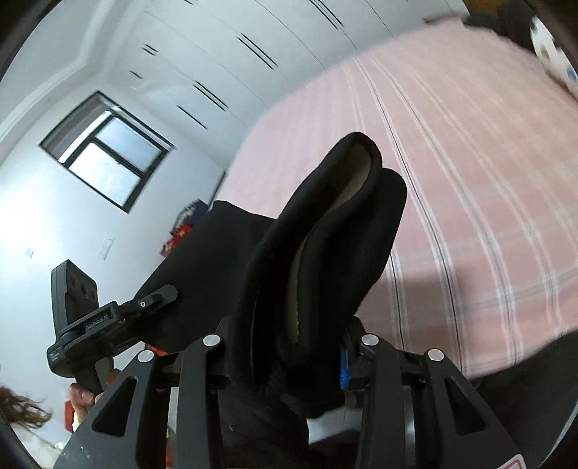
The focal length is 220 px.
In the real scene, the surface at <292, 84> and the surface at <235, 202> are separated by 195.5 centimetres, point to point.
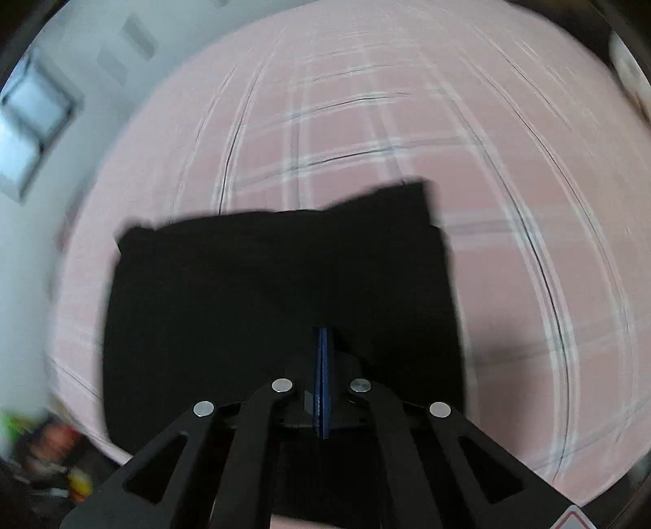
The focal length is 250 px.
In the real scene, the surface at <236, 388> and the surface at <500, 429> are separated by 17.2 centimetres, point to point.
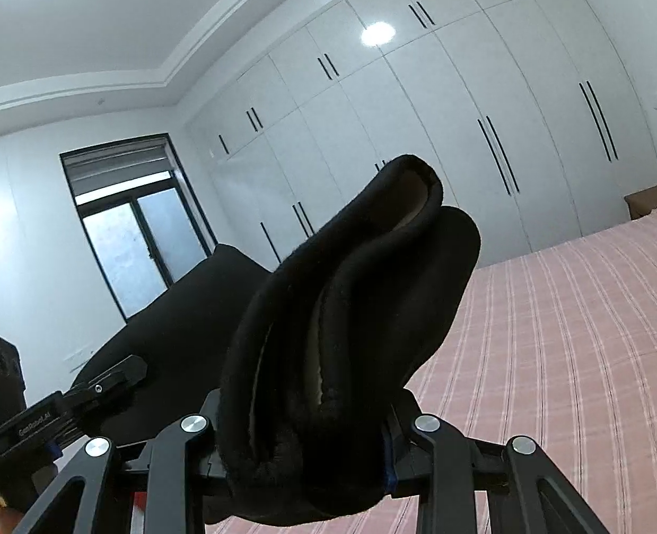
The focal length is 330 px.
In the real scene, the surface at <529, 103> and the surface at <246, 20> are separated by 233.1 centimetres, point to point.
